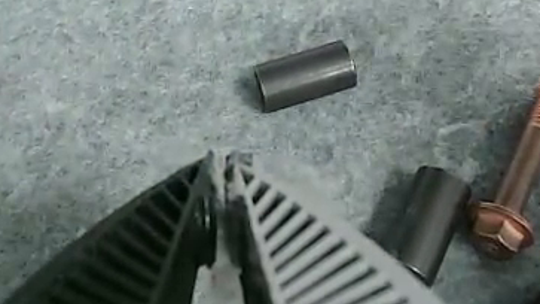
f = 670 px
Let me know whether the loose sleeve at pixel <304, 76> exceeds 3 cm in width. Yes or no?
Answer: no
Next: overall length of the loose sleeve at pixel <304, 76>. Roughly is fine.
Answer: 3 cm
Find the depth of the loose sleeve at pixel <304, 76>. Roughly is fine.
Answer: 23 cm
